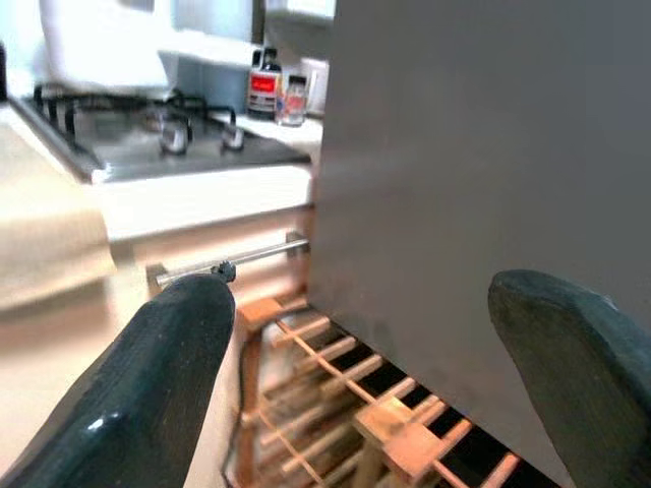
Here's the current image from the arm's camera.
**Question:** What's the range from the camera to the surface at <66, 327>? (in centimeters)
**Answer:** 38.1 cm

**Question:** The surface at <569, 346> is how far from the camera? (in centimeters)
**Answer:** 7.2 cm

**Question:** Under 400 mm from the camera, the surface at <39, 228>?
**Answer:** yes

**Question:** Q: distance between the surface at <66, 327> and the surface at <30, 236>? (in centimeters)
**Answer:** 11.1 cm

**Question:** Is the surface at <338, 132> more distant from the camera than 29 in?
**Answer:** no

